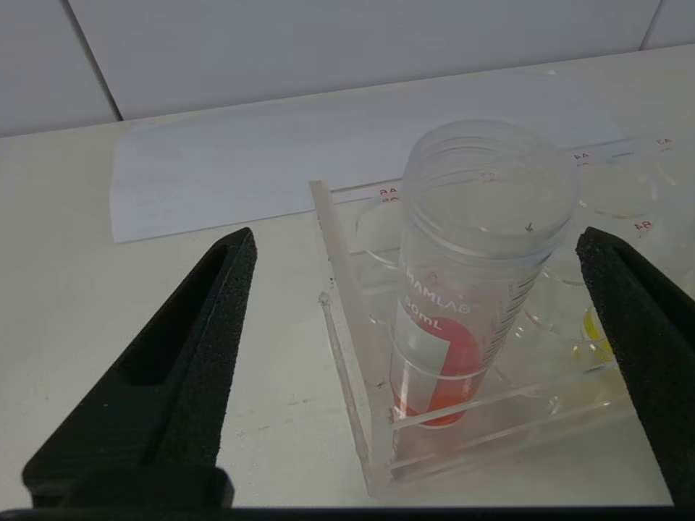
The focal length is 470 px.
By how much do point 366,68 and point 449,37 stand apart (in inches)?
2.46

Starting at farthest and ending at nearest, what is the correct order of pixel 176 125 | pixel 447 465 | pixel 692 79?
pixel 692 79, pixel 176 125, pixel 447 465

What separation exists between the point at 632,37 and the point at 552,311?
0.29 meters

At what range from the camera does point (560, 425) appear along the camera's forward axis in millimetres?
178

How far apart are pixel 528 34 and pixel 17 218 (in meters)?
0.35

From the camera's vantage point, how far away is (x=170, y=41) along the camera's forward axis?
0.29 m

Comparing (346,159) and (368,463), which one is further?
(346,159)

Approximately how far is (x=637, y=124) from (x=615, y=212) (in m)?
0.10

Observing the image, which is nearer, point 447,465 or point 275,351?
point 447,465

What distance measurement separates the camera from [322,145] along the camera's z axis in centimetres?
29.0

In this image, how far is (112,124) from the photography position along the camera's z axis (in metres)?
0.32

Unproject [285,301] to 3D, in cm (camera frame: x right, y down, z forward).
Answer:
(-2.8, 1.9, 22.1)

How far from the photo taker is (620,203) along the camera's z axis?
0.25 meters

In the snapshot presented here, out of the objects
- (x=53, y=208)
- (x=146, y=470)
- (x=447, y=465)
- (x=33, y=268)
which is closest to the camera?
(x=146, y=470)

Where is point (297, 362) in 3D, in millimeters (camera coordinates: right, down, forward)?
(-21, 43, 201)

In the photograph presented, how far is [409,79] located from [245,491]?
29.2 cm

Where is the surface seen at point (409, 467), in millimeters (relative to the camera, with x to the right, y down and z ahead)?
(23, 76, 171)

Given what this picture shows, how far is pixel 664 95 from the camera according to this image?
322 millimetres

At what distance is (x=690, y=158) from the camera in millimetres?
277

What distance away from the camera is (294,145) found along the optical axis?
11.43 inches

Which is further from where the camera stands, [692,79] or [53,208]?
[692,79]

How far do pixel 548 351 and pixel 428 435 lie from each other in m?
0.06

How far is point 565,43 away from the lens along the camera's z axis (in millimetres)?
349
